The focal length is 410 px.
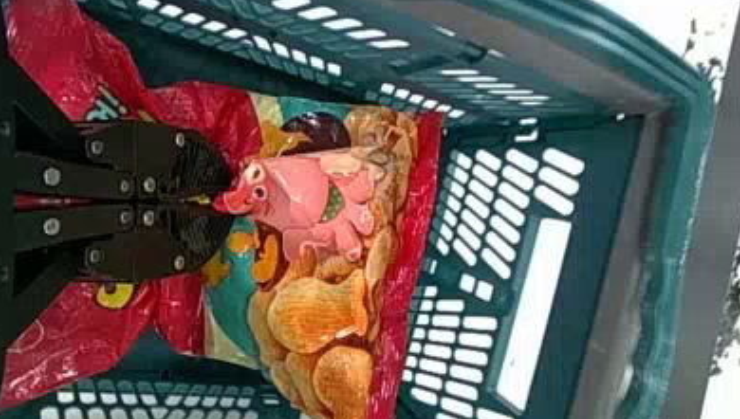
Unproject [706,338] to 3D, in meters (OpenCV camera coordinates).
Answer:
(1.410, 0.541, 1.759)

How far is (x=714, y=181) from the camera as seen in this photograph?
5.423ft

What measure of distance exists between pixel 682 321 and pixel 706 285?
189mm

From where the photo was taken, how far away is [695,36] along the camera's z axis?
4.949 ft

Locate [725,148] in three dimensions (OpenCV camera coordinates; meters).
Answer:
(1.414, -0.242, 1.656)

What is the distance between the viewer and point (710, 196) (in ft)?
5.428

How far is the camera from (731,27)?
5.163 feet

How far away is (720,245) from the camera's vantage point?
1.717 metres

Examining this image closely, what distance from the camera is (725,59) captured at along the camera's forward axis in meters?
1.587

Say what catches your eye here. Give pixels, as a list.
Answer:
- crumpled snack bag (323, 289)

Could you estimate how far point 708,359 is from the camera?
5.842 ft

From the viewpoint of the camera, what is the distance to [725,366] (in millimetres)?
1834
